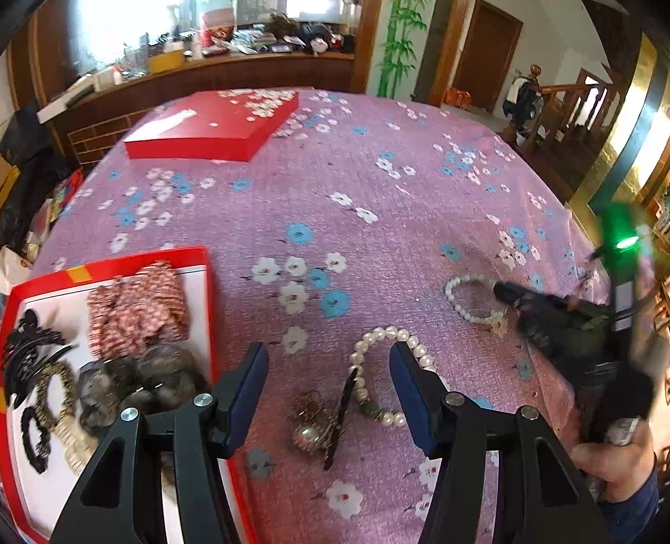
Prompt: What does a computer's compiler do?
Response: It translates source code into a form that a computer can run, such as machine code.

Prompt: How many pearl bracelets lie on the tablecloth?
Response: There are two on the tablecloth.

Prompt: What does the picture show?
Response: Robot grippers are over a table with a purple floral cloth, where hair accessories and pearl bracelets lie near a red-rimmed box and a red lid.

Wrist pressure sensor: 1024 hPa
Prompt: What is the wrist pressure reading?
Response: The wrist pressure sensor reads 1024 hPa.

Prompt: Does the red-rimmed white tray at pixel (208, 293) sit beyond the 40cm mark from the camera?
Response: Nope.

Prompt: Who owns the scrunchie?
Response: The photo can't tell me who owns it.

